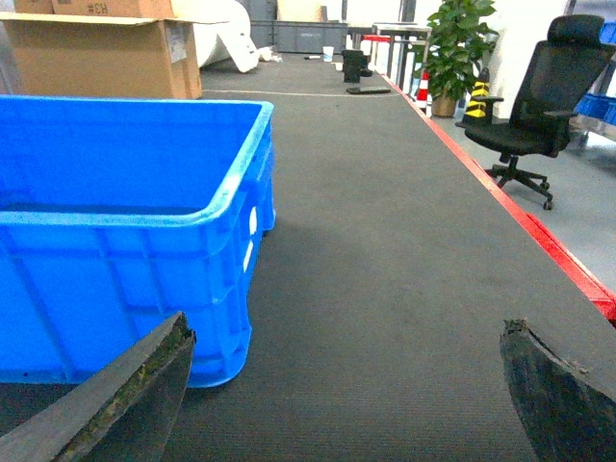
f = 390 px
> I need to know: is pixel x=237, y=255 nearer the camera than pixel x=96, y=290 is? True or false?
false
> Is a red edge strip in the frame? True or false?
true
